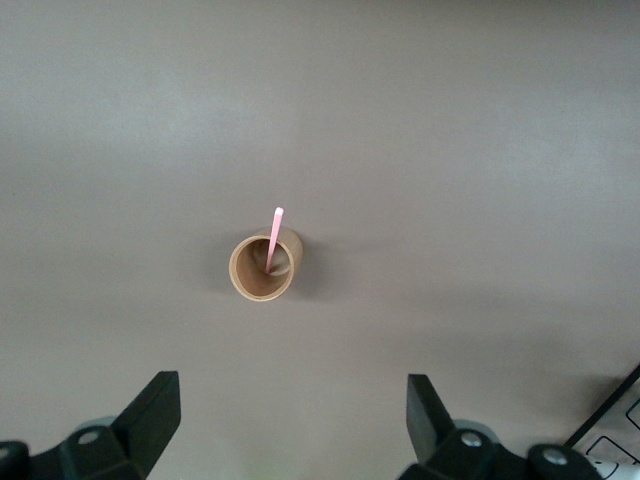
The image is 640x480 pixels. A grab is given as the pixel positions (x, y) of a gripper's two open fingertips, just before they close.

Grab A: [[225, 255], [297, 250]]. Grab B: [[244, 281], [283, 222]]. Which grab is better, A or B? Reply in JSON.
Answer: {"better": "A", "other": "too_narrow"}

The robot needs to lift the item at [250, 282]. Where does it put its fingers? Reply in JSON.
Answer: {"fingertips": [[247, 232], [291, 286]]}

